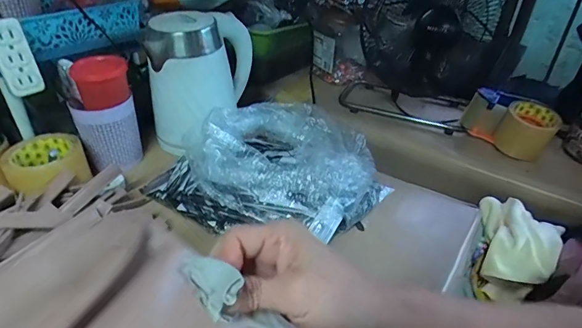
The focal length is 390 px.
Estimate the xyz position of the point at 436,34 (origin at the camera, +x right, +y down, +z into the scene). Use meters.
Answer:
(0.263, -0.235, 0.715)

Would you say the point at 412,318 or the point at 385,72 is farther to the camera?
the point at 385,72

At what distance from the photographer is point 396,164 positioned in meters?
0.84

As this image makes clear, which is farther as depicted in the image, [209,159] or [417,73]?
[417,73]

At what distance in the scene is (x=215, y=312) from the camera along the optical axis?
0.23 meters

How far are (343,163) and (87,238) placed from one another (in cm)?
30.6

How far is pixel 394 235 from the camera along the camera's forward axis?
725 millimetres

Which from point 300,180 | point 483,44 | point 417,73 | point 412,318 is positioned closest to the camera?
point 412,318

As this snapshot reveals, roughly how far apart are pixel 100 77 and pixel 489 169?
67.7cm

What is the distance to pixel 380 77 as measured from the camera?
3.201 feet

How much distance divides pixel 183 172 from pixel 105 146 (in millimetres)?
157

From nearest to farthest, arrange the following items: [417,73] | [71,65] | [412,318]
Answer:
[412,318] < [71,65] < [417,73]

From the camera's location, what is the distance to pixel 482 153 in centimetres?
80.2

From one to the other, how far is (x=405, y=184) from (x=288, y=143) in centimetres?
20.4

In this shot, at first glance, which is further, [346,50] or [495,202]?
[346,50]

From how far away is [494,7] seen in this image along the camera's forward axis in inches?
31.25

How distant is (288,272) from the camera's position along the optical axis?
262mm

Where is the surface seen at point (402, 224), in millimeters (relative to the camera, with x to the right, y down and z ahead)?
(200, 108, 703)

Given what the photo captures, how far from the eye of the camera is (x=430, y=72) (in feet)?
2.77

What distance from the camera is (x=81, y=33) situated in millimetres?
625

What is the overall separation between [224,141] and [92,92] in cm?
23.5

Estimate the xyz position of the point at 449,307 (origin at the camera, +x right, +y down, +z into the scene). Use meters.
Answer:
(0.115, 0.104, 0.285)

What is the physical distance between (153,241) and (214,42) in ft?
1.19
